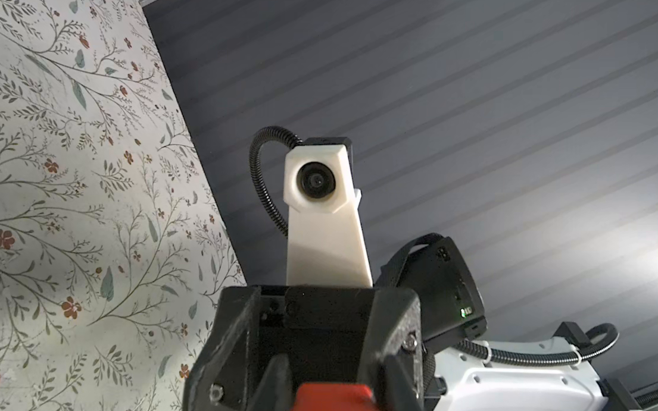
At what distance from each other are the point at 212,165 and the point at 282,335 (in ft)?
1.99

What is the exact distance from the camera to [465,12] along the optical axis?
0.70m

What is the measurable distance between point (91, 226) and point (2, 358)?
142 millimetres

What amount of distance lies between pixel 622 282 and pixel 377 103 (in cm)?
52.2

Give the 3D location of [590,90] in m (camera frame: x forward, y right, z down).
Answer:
(0.696, 0.469, -0.196)

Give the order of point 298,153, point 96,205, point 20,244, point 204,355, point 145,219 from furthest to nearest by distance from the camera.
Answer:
point 145,219
point 96,205
point 20,244
point 298,153
point 204,355

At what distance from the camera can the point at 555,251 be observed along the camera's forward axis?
28.77 inches

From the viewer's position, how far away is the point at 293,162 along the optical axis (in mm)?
213

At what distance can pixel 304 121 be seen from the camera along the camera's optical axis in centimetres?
75.4

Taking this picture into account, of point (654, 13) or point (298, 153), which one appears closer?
point (298, 153)

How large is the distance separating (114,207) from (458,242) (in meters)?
0.56

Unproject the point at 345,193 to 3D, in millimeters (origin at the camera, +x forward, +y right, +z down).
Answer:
(215, 9, -7)

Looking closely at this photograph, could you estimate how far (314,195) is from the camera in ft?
0.72

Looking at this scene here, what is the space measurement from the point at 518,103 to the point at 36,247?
28.50 inches

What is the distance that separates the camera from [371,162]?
749 mm

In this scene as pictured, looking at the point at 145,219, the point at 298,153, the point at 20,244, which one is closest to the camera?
the point at 298,153

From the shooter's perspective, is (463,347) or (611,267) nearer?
(463,347)

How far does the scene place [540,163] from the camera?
0.72 meters

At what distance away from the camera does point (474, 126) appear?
2.373ft

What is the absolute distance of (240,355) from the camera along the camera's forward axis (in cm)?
20.4

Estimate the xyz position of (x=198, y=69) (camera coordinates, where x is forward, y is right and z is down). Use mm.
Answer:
(765, -256, -252)

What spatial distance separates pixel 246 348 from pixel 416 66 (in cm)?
63.6
